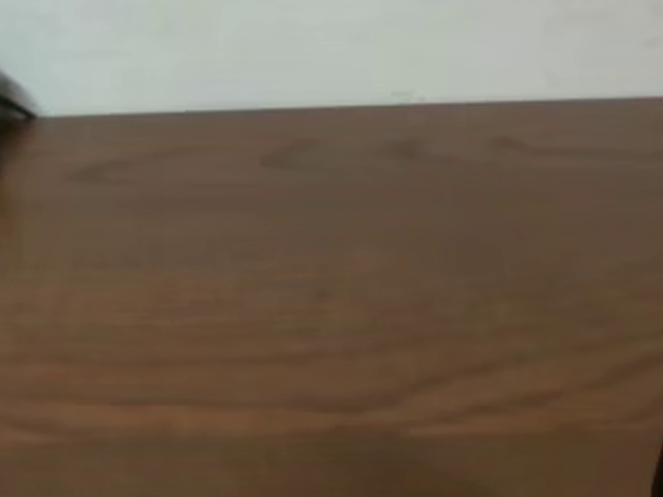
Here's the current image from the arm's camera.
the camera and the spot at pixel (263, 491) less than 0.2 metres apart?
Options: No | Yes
No
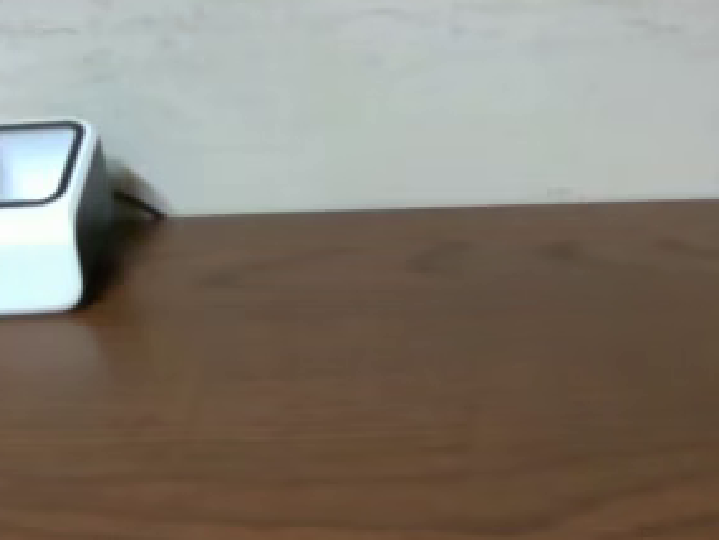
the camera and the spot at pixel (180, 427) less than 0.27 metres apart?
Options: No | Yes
No
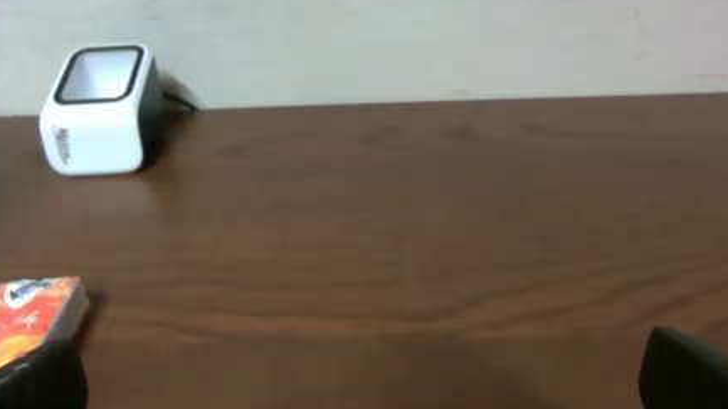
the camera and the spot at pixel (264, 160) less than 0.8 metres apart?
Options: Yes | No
Yes
